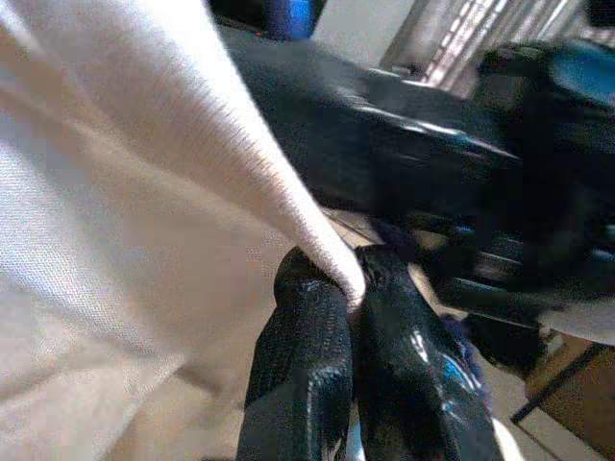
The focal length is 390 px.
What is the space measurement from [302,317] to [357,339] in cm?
1.3

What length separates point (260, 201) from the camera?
65 mm

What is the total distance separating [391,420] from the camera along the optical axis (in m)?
0.06

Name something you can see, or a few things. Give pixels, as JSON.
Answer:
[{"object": "white garment", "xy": [145, 221]}]

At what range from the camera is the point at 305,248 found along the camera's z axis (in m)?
0.07

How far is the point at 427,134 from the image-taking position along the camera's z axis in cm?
7.1

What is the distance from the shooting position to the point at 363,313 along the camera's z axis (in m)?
0.07

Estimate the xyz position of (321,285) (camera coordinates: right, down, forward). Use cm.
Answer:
(0.2, 1.0, 6.9)

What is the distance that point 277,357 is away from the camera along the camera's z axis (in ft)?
0.20

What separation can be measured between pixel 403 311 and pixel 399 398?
0.01m

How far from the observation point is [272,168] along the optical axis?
2.42 inches

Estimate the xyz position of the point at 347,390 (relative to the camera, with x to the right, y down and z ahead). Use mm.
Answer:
(6, 25, 60)

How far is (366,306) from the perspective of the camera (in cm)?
6.9
